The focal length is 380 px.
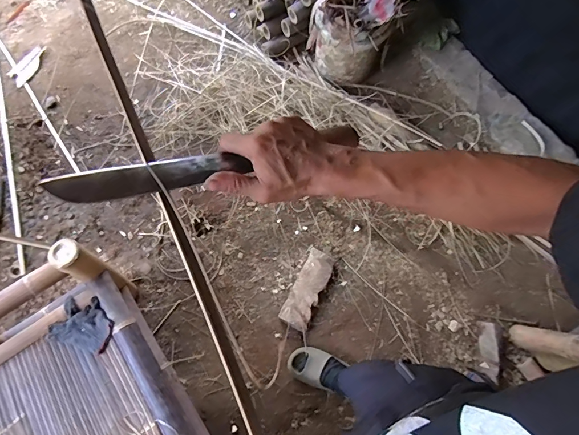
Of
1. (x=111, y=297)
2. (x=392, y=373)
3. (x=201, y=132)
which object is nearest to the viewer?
(x=392, y=373)

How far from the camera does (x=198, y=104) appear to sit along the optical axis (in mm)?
1617

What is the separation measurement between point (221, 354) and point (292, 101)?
103.8cm

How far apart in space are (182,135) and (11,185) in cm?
73.1

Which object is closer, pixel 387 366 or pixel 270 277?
pixel 387 366

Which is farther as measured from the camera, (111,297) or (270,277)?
(270,277)

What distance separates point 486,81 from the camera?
67.73 inches

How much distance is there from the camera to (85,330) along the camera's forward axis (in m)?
0.993

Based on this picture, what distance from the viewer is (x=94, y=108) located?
1621 millimetres

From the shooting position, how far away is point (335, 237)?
4.930 feet

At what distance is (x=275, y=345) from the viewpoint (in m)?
1.345

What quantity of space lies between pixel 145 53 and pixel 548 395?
187.6 centimetres

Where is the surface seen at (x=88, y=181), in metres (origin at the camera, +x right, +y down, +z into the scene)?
(-0.188, -0.033, 0.334)

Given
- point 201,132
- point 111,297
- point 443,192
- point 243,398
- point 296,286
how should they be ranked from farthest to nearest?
point 201,132, point 296,286, point 243,398, point 111,297, point 443,192

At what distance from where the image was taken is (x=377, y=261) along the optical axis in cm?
147.2

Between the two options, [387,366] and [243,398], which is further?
[243,398]

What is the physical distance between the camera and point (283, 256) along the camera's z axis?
145.2cm

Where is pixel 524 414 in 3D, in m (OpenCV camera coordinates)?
(0.169, 0.142, 0.299)

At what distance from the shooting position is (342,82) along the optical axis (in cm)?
169.6

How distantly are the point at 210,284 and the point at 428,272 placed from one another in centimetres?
81.3

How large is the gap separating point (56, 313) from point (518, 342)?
1449 mm

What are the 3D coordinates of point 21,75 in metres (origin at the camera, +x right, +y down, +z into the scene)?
(-1.279, -0.675, 1.656)

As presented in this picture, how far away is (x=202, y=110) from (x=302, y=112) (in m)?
0.437
